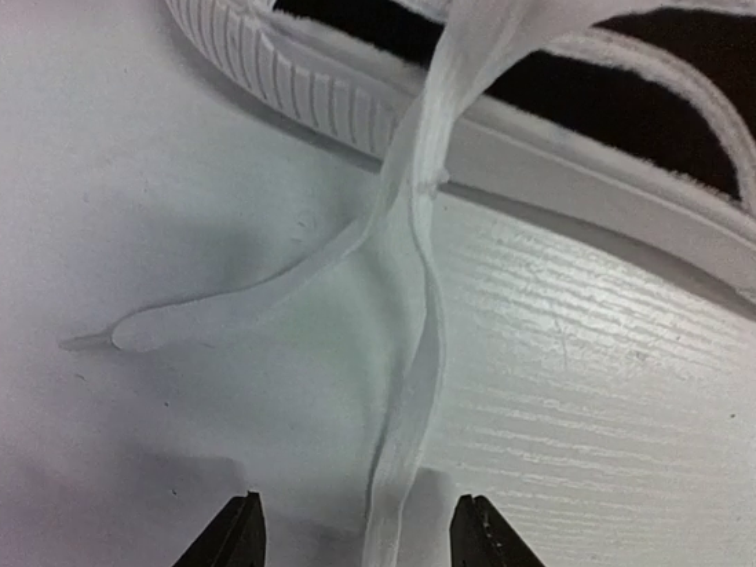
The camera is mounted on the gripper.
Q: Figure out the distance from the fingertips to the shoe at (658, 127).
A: About 3.7 in
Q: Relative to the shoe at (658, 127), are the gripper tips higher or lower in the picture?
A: Lower
